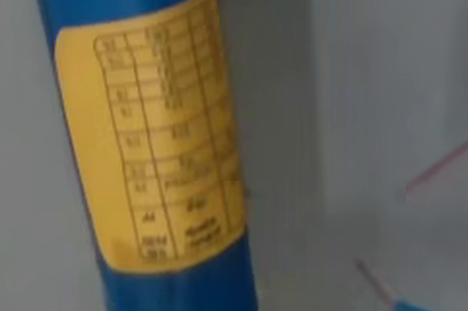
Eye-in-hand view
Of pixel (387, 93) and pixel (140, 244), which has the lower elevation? Pixel (387, 93).
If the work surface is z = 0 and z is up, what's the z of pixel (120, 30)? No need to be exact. 3 cm.
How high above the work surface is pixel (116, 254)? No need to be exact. 3 cm.
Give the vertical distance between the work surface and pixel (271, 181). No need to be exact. 0 cm.
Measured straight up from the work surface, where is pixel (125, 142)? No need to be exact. 3 cm.
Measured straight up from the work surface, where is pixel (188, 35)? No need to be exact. 3 cm.
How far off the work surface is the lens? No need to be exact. 25 cm.
